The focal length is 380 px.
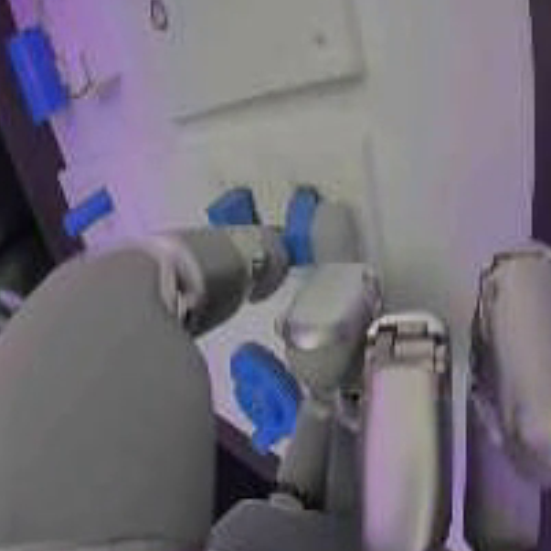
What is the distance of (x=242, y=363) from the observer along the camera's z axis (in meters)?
0.227

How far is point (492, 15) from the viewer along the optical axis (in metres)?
0.080

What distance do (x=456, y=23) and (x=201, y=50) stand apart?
0.099m

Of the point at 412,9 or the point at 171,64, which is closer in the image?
the point at 412,9

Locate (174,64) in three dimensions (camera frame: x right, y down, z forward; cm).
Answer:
(-4.6, -7.8, 15.7)

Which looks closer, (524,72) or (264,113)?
(524,72)

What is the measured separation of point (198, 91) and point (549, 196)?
138 millimetres

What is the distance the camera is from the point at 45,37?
9.18 inches

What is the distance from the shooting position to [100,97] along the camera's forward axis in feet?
0.743

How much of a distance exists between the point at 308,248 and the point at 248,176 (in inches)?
1.85

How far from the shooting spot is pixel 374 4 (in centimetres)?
9.9

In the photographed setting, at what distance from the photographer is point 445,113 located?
0.101 meters

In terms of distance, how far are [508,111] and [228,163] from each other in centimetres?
11.8

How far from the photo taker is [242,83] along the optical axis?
0.445 feet

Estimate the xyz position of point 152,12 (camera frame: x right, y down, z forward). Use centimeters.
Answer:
(-5.6, -9.8, 15.0)

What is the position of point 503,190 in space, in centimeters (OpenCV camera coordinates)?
(6.9, -2.1, 9.9)

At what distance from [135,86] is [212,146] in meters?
0.061

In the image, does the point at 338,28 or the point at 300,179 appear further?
the point at 300,179

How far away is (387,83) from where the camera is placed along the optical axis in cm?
10.9

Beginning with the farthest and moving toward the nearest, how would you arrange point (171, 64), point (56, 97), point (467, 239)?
1. point (56, 97)
2. point (171, 64)
3. point (467, 239)

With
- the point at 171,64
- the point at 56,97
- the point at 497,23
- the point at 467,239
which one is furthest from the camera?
the point at 56,97

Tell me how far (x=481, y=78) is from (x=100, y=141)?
0.254m

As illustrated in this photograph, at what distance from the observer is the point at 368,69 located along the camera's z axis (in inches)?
4.35
